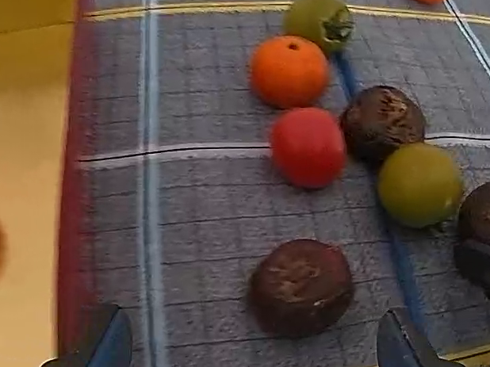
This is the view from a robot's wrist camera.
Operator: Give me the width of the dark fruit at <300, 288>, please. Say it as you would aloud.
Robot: four centimetres
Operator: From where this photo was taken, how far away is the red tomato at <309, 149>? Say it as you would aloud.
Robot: nineteen centimetres
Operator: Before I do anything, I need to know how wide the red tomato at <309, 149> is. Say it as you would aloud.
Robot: three centimetres
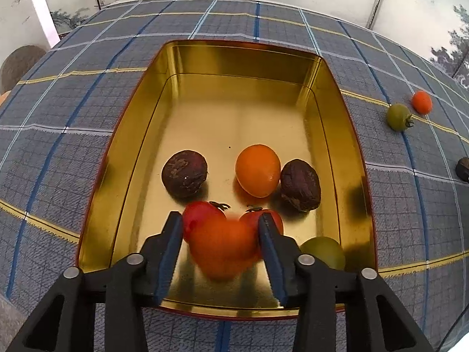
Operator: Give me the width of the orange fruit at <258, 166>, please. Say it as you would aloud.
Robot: three centimetres
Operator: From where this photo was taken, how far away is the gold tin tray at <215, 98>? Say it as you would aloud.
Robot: twenty-three centimetres
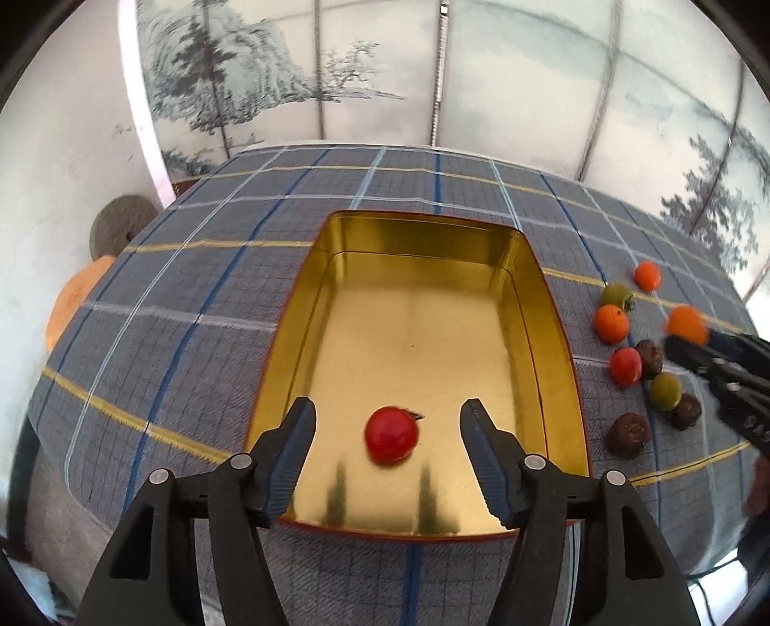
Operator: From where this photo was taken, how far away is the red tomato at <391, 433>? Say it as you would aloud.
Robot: fifteen centimetres
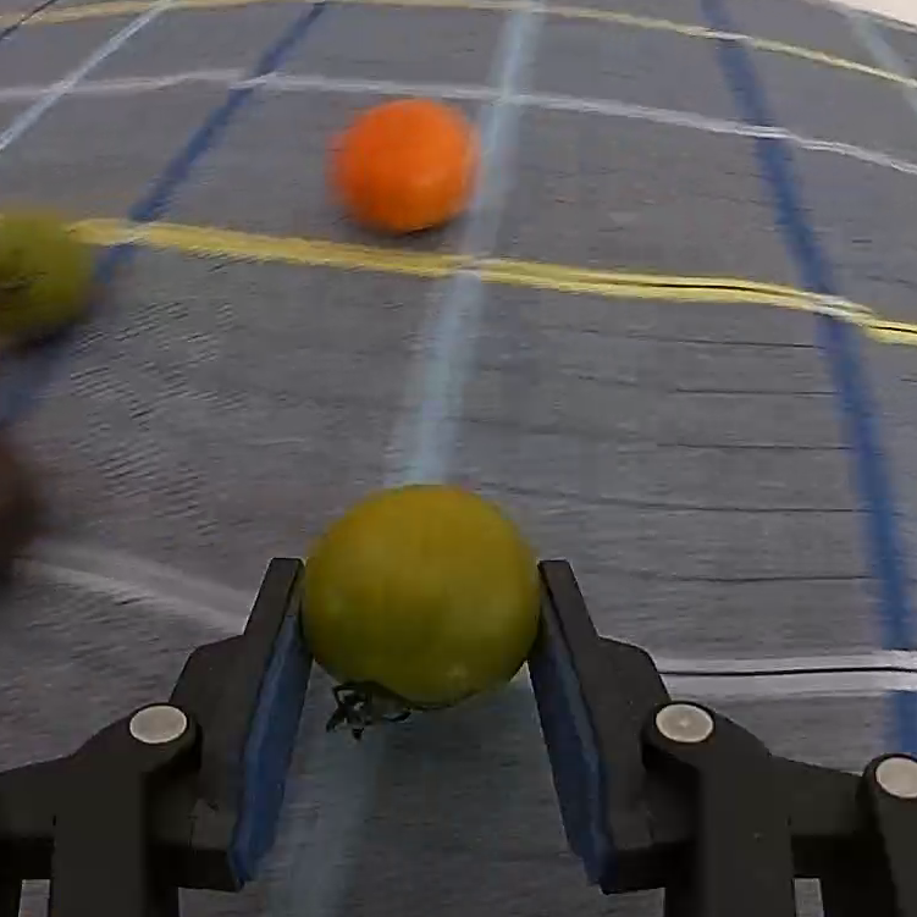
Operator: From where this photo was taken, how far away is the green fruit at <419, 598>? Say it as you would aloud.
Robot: ten centimetres
